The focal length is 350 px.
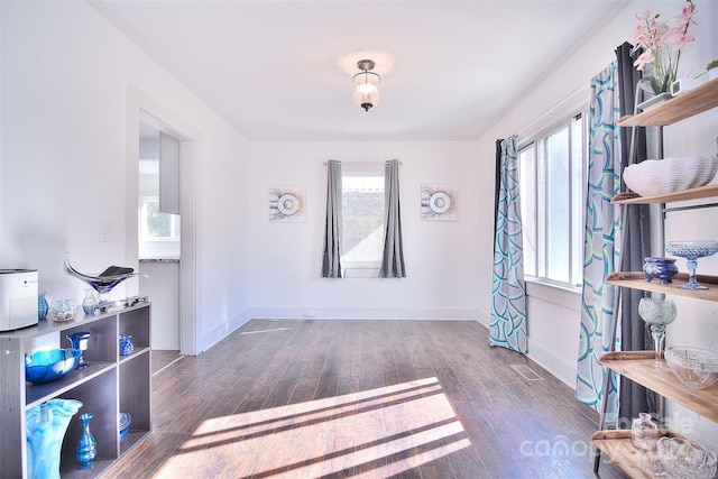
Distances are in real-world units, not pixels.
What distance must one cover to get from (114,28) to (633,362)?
11.7 ft

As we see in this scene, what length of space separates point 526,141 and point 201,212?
3317 mm

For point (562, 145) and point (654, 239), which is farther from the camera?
point (562, 145)

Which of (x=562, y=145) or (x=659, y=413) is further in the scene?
(x=562, y=145)

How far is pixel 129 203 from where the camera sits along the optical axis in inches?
93.0

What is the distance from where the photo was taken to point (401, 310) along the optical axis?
4.92 m

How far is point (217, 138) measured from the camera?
3885 mm

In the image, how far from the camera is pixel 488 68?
2.87m

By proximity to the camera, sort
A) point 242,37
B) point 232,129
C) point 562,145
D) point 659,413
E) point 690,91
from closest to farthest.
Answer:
point 690,91, point 659,413, point 242,37, point 562,145, point 232,129

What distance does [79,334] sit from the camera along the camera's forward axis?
1.73 metres

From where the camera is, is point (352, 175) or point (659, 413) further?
point (352, 175)

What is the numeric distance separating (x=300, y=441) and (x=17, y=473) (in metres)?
1.19

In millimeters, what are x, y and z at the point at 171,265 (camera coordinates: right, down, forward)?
(-1912, 263, 3547)

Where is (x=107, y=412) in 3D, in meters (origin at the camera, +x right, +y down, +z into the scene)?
(-1.30, 0.89, 1.80)

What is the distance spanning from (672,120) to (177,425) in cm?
314

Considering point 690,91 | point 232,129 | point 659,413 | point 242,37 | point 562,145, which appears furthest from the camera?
point 232,129

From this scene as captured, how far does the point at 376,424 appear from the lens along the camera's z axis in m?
2.15

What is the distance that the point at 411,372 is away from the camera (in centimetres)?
298

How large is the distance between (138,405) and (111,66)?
2.12 meters

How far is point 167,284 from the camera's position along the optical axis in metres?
3.55

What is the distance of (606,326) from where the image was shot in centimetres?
204

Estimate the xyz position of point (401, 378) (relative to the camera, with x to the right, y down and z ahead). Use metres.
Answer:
(0.35, 1.14, 2.86)

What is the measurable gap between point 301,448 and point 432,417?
0.85 meters
